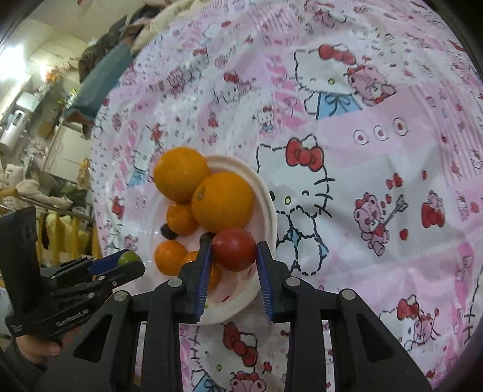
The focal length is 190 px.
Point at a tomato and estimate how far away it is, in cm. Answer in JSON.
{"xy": [234, 247], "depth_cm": 11.6}
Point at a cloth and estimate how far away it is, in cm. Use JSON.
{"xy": [376, 189], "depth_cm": 11.9}
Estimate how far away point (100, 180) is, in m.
0.40
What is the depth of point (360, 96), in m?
0.14
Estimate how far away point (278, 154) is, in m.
0.18
